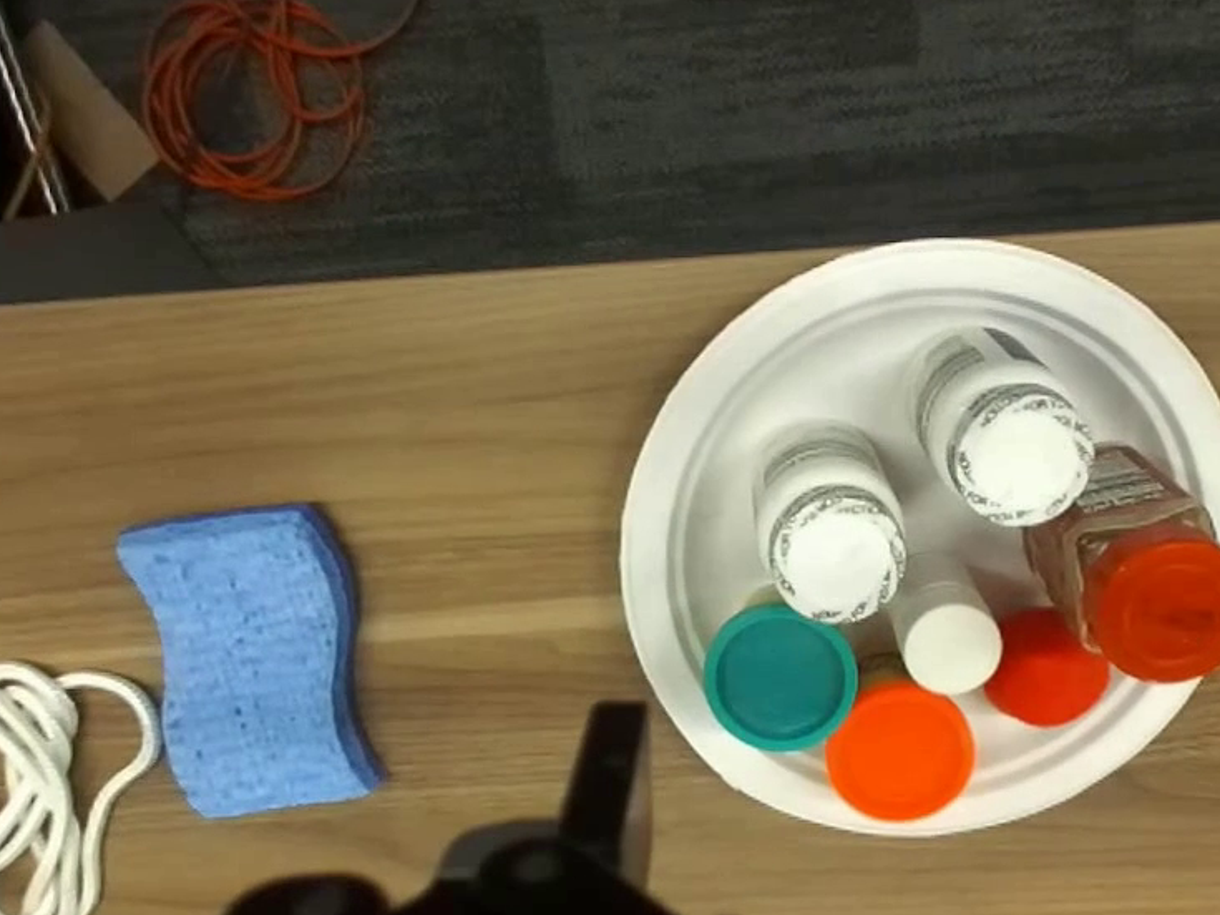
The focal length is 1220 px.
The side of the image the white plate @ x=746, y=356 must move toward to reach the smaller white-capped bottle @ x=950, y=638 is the right.
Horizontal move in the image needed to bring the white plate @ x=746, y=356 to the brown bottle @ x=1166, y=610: right.
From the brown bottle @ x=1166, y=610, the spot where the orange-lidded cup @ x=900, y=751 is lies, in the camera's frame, 64mm to the left, 50mm down and 75mm forward.
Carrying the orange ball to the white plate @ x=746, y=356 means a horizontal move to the left in the frame.
